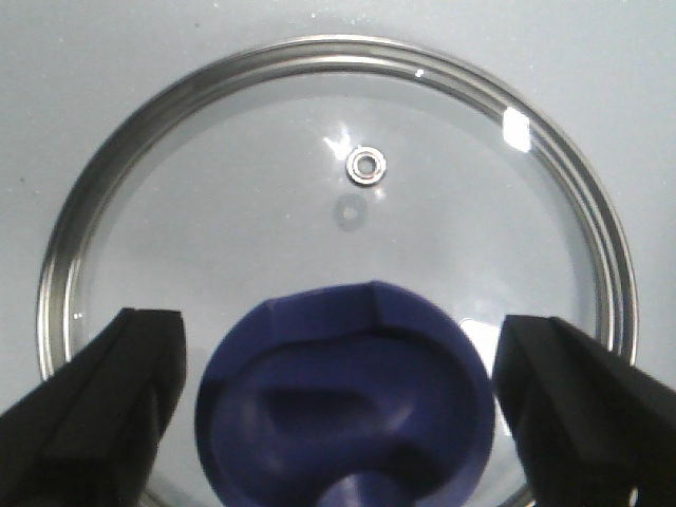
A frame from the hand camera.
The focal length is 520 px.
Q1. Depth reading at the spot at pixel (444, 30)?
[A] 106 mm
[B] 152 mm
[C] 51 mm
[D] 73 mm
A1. [B]

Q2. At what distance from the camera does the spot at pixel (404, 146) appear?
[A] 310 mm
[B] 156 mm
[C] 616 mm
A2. [B]

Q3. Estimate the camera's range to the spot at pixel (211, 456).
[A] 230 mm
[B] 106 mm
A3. [B]

